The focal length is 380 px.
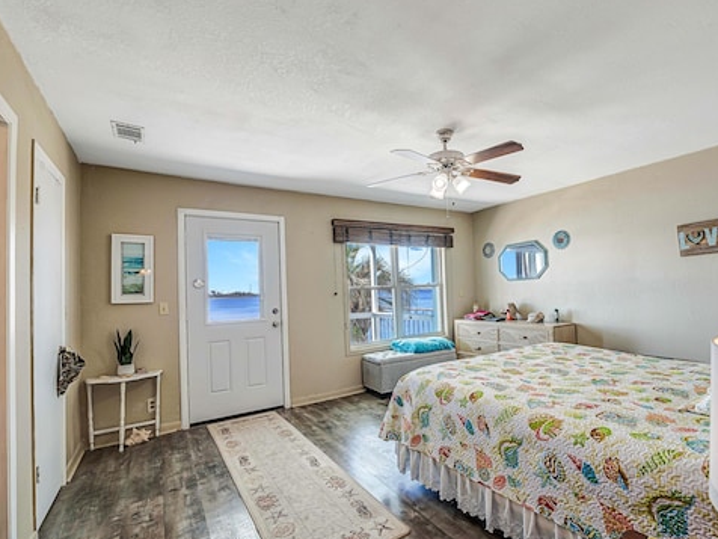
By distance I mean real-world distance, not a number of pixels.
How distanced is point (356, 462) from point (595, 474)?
5.77ft

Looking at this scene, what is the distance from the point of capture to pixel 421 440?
2275 mm

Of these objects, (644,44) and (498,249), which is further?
(498,249)

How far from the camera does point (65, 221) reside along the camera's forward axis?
2.92 meters

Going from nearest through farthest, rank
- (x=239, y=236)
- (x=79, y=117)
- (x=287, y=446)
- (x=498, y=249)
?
(x=79, y=117) → (x=287, y=446) → (x=239, y=236) → (x=498, y=249)

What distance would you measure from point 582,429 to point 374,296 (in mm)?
3499

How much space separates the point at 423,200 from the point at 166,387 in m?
3.47

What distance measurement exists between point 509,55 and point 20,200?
2.47 meters

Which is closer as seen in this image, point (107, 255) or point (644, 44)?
point (644, 44)

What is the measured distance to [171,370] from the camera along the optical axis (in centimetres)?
365

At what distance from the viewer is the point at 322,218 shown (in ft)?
14.7

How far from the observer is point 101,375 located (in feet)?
11.1

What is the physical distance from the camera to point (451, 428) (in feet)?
6.80

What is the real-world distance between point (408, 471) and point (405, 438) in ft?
0.89

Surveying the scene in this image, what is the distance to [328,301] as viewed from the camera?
446 cm

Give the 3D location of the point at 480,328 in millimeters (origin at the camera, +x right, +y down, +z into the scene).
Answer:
(1623, 779, 4802)

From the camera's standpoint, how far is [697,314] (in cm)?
309

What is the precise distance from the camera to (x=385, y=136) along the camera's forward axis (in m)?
2.83

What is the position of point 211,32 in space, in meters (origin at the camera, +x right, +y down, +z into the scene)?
(-0.63, -1.04, 1.77)

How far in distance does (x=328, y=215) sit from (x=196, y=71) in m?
2.54

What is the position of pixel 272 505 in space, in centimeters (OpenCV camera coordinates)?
(-50, 141, 228)

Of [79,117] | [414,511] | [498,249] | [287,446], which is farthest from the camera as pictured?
[498,249]

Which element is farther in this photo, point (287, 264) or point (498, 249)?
point (498, 249)
